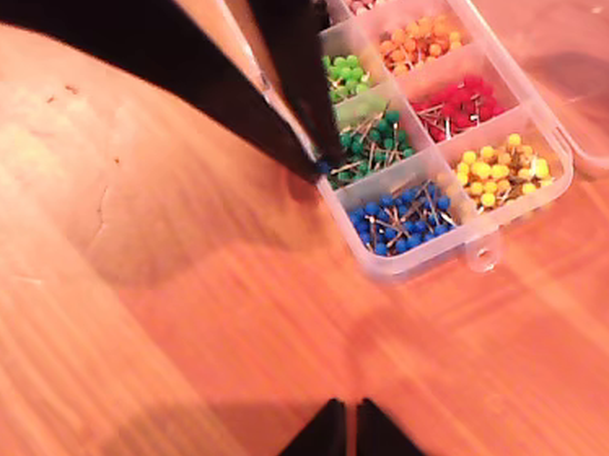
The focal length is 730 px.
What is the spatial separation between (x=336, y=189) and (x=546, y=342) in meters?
0.072

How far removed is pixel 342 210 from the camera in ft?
0.667

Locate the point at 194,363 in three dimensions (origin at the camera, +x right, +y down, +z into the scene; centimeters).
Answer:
(-3.0, 3.8, 20.4)

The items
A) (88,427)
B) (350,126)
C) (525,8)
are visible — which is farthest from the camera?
(525,8)

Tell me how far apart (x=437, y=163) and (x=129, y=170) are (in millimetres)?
95

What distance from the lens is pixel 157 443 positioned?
195 mm

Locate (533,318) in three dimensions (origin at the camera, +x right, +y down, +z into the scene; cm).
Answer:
(6.3, 2.5, 19.8)

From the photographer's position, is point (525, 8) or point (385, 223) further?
point (525, 8)

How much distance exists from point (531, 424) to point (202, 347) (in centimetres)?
9.1

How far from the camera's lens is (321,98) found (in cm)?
14.4

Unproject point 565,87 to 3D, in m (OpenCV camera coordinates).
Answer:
(0.081, -0.044, 0.229)

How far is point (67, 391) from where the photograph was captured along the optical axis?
0.204 metres

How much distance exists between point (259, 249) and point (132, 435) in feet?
0.204

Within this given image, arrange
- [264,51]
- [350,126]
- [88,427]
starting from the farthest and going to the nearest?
[350,126], [88,427], [264,51]

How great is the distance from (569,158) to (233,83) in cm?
11.1

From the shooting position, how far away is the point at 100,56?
0.120m

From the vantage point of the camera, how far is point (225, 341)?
20.5 centimetres

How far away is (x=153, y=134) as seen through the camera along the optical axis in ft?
0.781

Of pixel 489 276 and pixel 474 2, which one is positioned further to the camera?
pixel 474 2

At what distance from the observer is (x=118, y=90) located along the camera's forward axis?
9.72 inches

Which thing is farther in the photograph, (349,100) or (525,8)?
(525,8)

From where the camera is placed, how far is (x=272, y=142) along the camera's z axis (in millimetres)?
144
